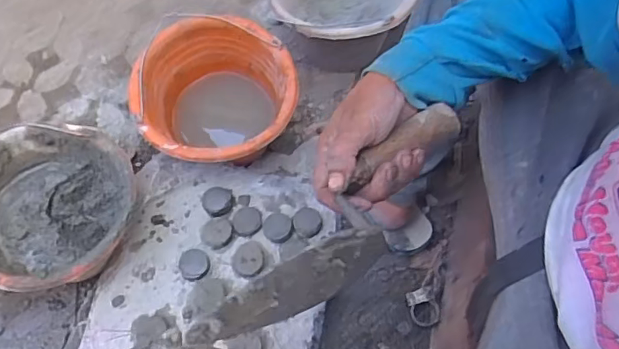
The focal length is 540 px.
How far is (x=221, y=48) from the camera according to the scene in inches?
35.84

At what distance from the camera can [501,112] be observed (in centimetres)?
55.8

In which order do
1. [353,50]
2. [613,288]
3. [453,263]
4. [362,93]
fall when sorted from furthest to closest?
[353,50], [453,263], [362,93], [613,288]

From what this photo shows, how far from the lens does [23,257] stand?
0.772 metres

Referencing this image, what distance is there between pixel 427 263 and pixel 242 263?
0.964 ft

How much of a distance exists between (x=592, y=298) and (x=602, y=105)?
24.3 cm

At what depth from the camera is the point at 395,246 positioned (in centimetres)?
85.2

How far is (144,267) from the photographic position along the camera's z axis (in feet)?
2.603

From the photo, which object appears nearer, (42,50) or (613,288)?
(613,288)

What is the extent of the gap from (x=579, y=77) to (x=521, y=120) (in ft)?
0.245

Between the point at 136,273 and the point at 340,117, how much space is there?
489 millimetres

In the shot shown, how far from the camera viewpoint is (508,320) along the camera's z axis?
18.66 inches

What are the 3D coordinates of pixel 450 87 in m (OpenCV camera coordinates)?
(0.124, -0.076, 0.474)

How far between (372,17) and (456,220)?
43.1cm

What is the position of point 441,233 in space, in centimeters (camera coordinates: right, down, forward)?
(21.5, 9.6, 87.7)

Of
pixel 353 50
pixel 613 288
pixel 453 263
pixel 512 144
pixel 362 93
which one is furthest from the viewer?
pixel 353 50

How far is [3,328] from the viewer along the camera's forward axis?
825 millimetres

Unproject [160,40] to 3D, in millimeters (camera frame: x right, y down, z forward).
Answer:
(-240, -215, 866)

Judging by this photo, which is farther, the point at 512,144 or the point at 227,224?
the point at 227,224

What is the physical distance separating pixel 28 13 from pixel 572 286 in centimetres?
112.0

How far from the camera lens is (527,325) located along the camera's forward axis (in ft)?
1.502

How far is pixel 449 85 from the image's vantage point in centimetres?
47.3

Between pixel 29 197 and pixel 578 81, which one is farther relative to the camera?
pixel 29 197
